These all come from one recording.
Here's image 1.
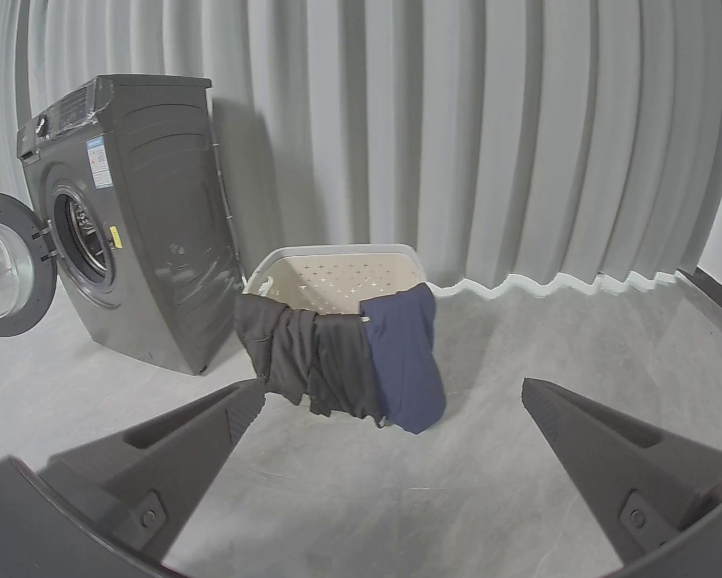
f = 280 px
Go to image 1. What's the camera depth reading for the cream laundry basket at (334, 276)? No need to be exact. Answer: ~30 inches
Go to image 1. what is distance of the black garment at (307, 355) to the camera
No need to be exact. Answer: ~22 inches
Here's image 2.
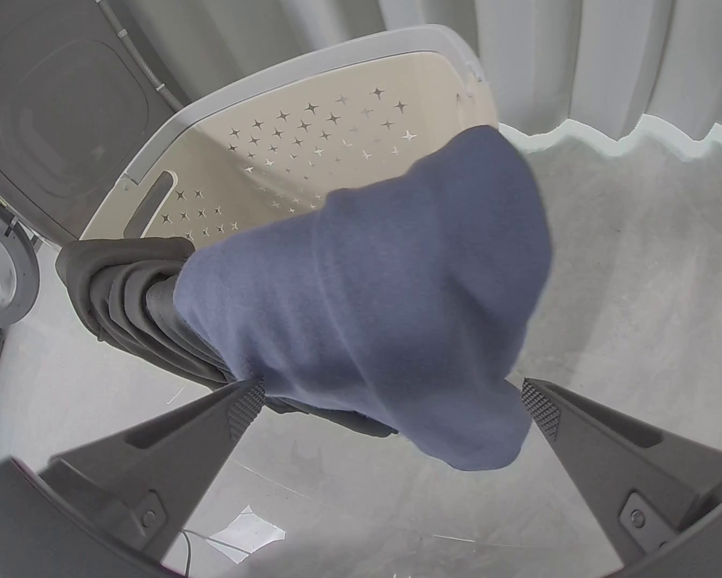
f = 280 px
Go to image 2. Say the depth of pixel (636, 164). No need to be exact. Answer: ~15 inches
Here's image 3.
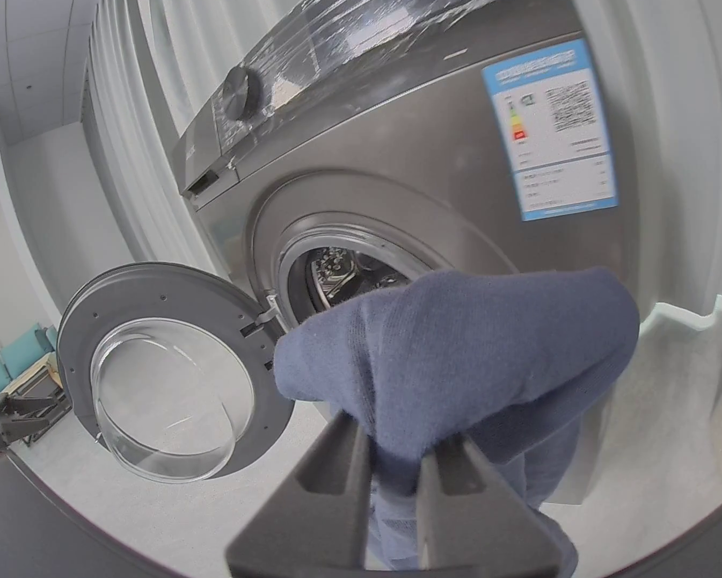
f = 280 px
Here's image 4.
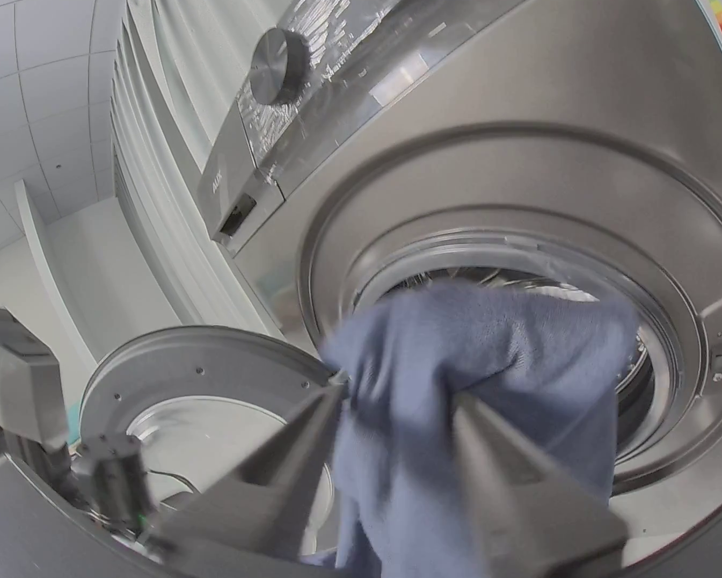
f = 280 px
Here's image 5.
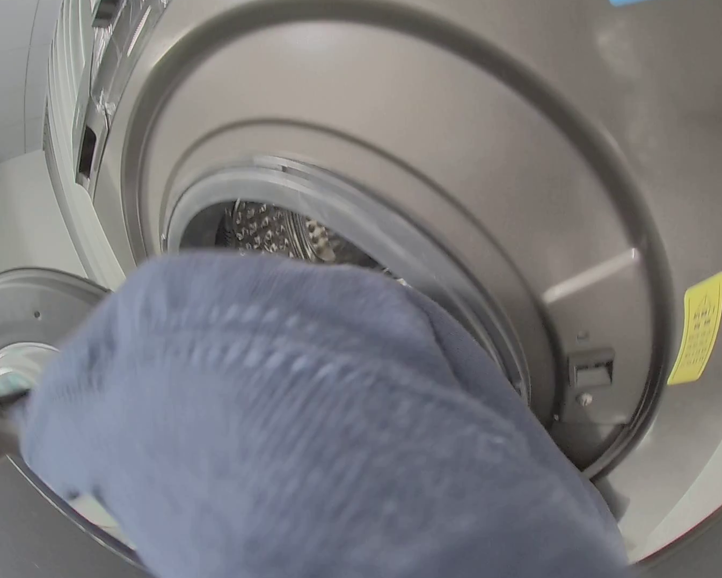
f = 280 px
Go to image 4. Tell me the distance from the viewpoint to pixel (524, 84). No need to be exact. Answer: ~4 inches
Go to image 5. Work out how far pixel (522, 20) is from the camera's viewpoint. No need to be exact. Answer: ~2 inches
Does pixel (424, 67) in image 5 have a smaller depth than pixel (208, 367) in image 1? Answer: yes
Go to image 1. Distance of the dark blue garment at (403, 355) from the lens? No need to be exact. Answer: ~21 inches
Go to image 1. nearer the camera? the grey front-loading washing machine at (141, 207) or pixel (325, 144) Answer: the grey front-loading washing machine at (141, 207)
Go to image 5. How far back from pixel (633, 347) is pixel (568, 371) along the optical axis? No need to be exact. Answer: ~1 inch
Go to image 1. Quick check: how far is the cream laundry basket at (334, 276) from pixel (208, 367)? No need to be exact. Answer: ~21 inches
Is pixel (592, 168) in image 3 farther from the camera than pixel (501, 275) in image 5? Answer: yes
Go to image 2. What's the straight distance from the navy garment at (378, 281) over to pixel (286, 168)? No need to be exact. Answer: ~14 inches
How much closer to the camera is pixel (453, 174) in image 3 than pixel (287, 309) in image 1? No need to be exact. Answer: 14 inches
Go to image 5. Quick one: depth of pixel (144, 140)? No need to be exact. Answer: ~7 inches
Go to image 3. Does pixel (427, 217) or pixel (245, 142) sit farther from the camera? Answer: pixel (245, 142)
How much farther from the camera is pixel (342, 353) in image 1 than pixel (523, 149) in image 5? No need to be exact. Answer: 19 inches
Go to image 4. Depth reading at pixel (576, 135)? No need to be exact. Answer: ~4 inches
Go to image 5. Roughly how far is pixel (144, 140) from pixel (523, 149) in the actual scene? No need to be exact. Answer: ~10 inches
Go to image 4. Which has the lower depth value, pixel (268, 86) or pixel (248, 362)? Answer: pixel (268, 86)
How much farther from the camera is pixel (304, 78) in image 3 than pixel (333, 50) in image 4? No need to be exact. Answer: 2 inches
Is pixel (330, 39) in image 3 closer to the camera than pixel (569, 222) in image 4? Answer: no
